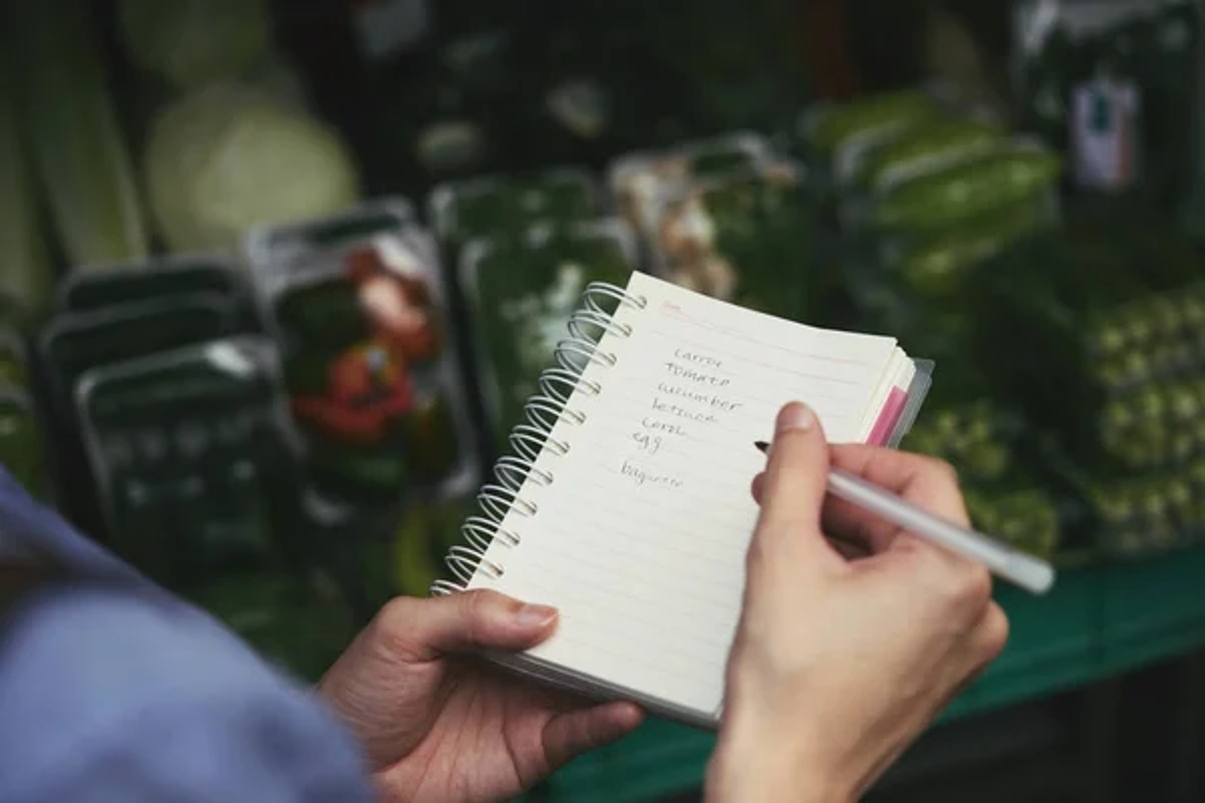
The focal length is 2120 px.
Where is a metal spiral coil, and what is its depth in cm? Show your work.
Position in the image: (537, 438)
Endpoints: (444, 595), (617, 290)
Size in the image = sqrt((617 - 444)**2 + (595 - 290)**2) = 351 px
True size ~ 14.3 cm
Depth = focal length * true size / size in the image = 2120 * 14.3 / 351 = 86.4 cm
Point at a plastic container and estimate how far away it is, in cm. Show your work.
Position in the image: (370, 356)
Endpoints: (330, 219), (410, 488)
Size in the image = sqrt((410 - 330)**2 + (488 - 219)**2) = 281 px
True size ~ 17.5 cm
Depth = focal length * true size / size in the image = 2120 * 17.5 / 281 = 132.0 cm
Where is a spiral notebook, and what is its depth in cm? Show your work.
Position in the image: (661, 482)
Endpoints: (525, 671), (778, 322)
Size in the image = sqrt((778 - 525)**2 + (671 - 322)**2) = 431 px
True size ~ 17.0 cm
Depth = focal length * true size / size in the image = 2120 * 17.0 / 431 = 83.6 cm
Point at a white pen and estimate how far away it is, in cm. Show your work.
Position in the image: (942, 530)
Endpoints: (756, 444), (1053, 583)
Size in the image = sqrt((1053 - 756)**2 + (583 - 444)**2) = 328 px
True size ~ 11.9 cm
Depth = focal length * true size / size in the image = 2120 * 11.9 / 328 = 76.9 cm
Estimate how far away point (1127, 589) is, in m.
1.28
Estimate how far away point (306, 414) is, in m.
1.30
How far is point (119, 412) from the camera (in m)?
1.25
